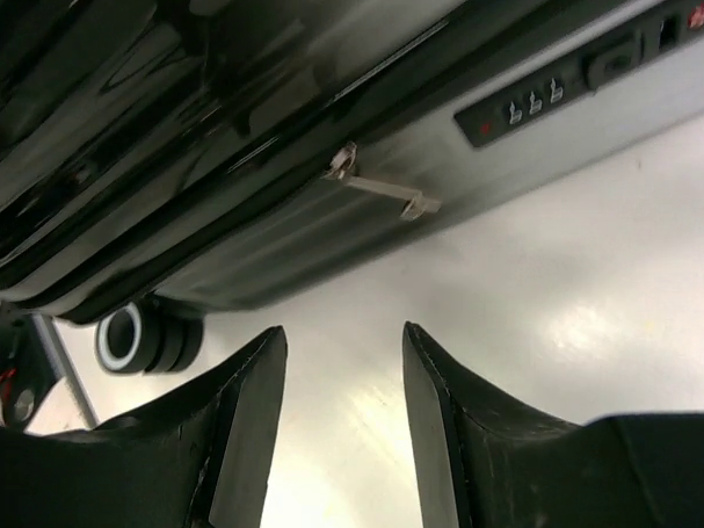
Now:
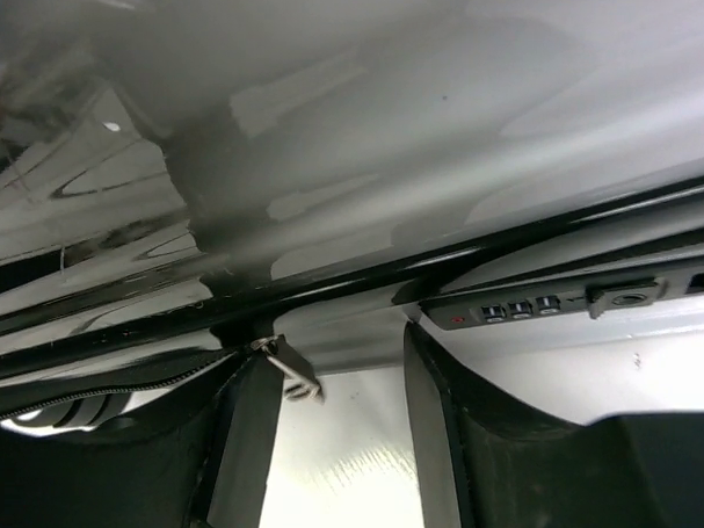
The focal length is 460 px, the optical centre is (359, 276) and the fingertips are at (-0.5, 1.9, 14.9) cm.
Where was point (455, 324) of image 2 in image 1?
[483, 135]
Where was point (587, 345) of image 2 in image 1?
[602, 162]
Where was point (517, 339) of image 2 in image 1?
[545, 155]
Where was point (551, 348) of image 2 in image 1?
[575, 168]
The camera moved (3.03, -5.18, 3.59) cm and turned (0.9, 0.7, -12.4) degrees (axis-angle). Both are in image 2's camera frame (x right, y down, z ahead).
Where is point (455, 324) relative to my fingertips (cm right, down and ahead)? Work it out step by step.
In image 1: (483, 135)
Lens distortion: small
With the camera's turn undone = (483, 135) rotated by (-0.9, -0.7, 12.4) degrees = (503, 172)
Parallax in y = 172 − 324 = -152 px
Pixels from centre = 172 − 276 = -104 px
Depth = (focal length × move down − pixels from centre × move ahead) / parallax = (460 × (-5.18) − (-104) × 3.59) / (-152) = (-2382.8 − (-373.36)) / (-152) = -2009.44 / (-152) = 13.2 cm
Right of the camera = (x − centre x) × depth / focal length = (455 − 359) × 13.2 / 460 = 2.8 cm
Down from the camera = (y − centre y) × depth / focal length = (324 − 276) × 13.2 / 460 = 1.4 cm
From the fingertips = (right, down, depth) − fingertips = (2.8, 1.4, 13.2) − (-0.5, 1.9, 14.9) = (3.3, -0.5, -1.7) cm
Would closing now pinch that exact spot? maybe
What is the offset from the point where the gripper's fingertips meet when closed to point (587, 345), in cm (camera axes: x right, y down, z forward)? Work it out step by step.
In image 1: (602, 162)
Lens distortion: small
With the camera's turn undone = (602, 162) rotated by (-0.9, -0.7, 12.4) degrees = (612, 224)
Parallax in y = 224 − 345 = -121 px
Pixels from centre = 224 − 276 = -52 px
Depth = (focal length × move down − pixels from centre × move ahead) / parallax = (460 × (-5.18) − (-52) × 3.59) / (-121) = (-2382.8 − (-186.68)) / (-121) = -2196.12 / (-121) = 18.1 cm
Right of the camera = (x − centre x) × depth / focal length = (587 − 359) × 18.1 / 460 = 9.0 cm
Down from the camera = (y − centre y) × depth / focal length = (345 − 276) × 18.1 / 460 = 2.7 cm
From the fingertips = (right, down, depth) − fingertips = (9.0, 2.7, 18.1) − (-0.5, 1.9, 14.9) = (9.5, 0.8, 3.2) cm
Would closing now pinch that exact spot? no
